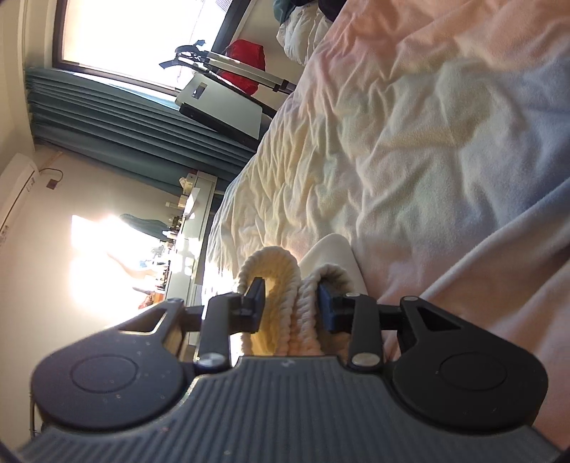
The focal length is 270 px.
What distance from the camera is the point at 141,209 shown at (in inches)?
72.74

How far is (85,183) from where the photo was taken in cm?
168.1

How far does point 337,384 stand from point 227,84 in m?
1.248

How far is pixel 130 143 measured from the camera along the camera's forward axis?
1669 millimetres

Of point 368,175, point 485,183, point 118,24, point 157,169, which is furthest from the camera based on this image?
point 157,169

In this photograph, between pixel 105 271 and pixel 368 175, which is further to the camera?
pixel 105 271

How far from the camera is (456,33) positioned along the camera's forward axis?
0.480 ft

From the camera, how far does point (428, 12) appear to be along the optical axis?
0.171 metres

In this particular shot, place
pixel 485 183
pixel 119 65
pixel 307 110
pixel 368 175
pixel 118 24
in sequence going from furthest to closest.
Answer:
pixel 119 65, pixel 118 24, pixel 307 110, pixel 368 175, pixel 485 183

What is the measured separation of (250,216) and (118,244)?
1.599 meters

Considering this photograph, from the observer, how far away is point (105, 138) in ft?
5.308

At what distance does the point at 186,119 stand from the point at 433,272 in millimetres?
1728

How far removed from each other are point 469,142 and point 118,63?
2046 mm

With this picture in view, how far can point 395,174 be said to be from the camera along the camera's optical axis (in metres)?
0.195

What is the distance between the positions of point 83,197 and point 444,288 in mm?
2289

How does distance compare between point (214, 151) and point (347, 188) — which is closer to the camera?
point (347, 188)

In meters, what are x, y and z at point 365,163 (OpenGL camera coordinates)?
(0.070, 0.052, -0.234)

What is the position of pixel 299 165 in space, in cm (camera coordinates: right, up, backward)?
(1.3, 7.7, -36.5)

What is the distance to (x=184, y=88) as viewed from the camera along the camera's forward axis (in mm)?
854

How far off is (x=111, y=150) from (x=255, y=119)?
1.431 m

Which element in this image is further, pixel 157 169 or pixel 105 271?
pixel 157 169

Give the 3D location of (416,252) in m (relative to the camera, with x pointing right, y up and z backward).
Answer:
(0.085, -0.021, -0.162)

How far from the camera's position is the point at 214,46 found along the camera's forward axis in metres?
1.273
